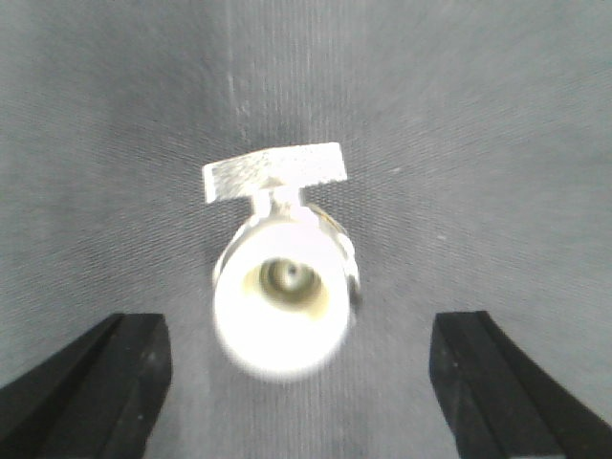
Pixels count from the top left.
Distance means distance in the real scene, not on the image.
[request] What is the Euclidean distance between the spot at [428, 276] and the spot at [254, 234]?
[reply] around 108 millimetres
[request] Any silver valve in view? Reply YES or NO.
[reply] YES
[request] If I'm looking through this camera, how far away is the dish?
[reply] not in view
